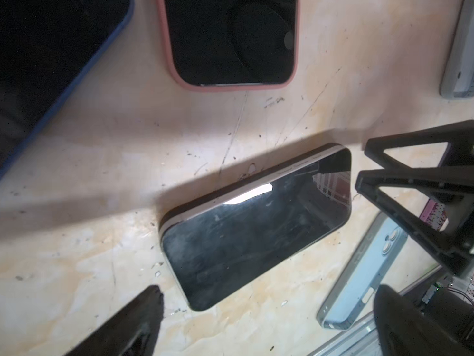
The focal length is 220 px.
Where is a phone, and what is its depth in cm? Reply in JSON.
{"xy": [236, 231], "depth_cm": 14.8}
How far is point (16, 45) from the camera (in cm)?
7.9
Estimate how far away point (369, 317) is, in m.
0.328
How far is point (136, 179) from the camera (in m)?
0.119
